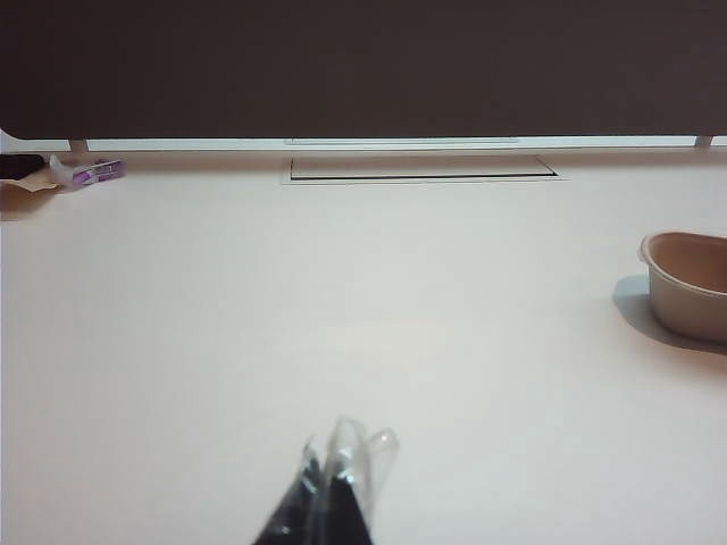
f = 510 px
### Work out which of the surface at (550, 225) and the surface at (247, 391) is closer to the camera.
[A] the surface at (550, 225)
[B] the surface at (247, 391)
B

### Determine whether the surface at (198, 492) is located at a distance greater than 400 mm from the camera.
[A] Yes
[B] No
B

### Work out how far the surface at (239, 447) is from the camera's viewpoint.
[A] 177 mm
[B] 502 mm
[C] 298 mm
C

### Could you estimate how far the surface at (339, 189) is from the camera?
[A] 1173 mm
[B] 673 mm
B

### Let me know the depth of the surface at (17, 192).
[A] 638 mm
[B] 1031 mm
A

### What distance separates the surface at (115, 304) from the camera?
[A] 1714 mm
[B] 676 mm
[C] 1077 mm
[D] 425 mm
D

